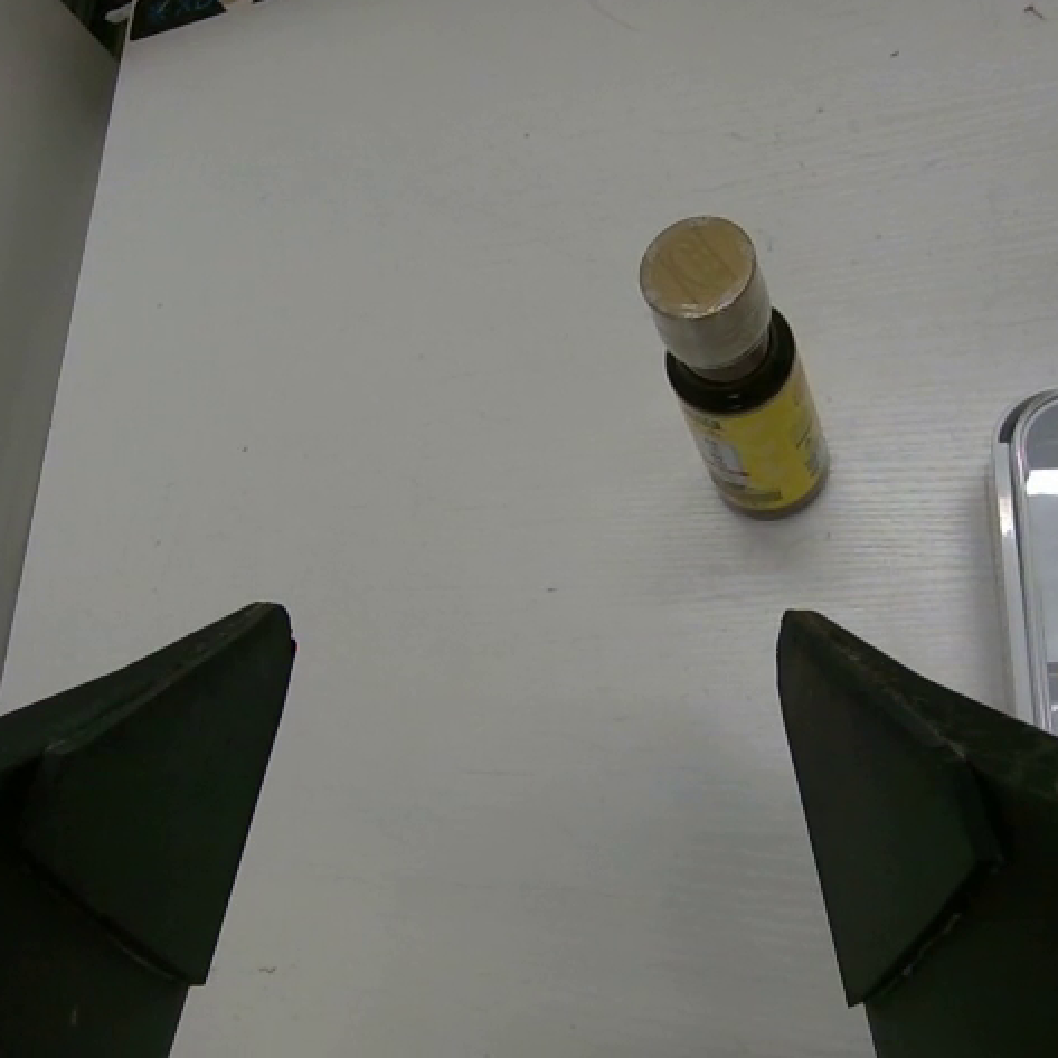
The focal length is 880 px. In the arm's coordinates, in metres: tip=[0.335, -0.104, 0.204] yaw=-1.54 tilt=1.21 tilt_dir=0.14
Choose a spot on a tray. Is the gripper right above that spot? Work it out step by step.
Tray: at (1027, 455)
Going straight down, the gripper lands at: (703, 727)
Offset right in the picture: about 0.118 m
Offset up in the picture: about 0.084 m
Picture right, in the arm's axes = (cos(yaw), sin(yaw)) = (cos(-1.54), sin(-1.54)) = (0.031, -1.000)
Picture up, in the arm's axes = (-sin(yaw), cos(yaw)) = (1.000, 0.031)
Move = offset right * picture right + offset up * picture up = 0.118 * (0.031, -1.000) + 0.084 * (1.000, 0.031) = (0.088, -0.115) m
New position = tip + move = (0.335, -0.104) + (0.088, -0.115) = (0.423, -0.219) m
Length of the move = sqrt(0.088^2 + (-0.115)^2) = 0.145 m
Lined up (within 0.02 m)? 0.145 >= 0.02, so no
